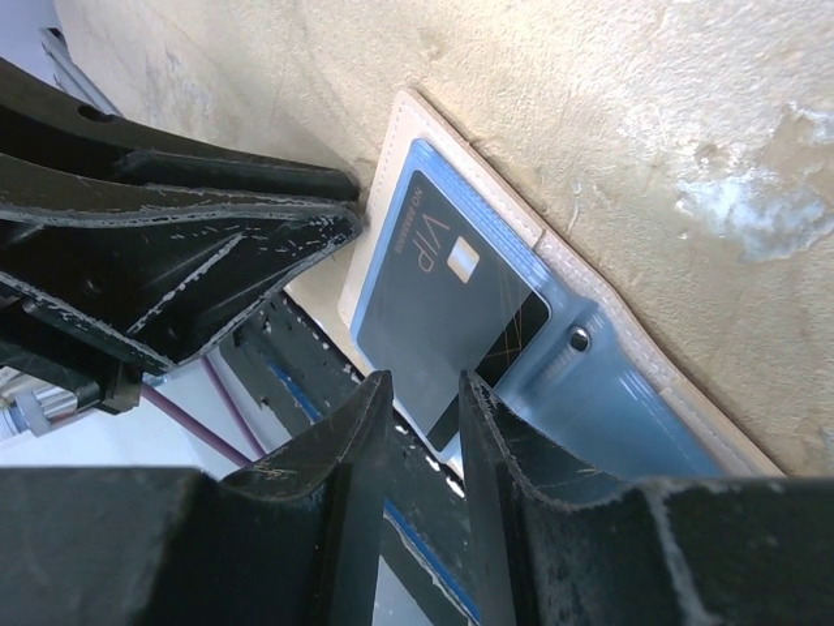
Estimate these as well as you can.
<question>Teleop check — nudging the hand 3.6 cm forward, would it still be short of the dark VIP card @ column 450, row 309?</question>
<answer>no</answer>
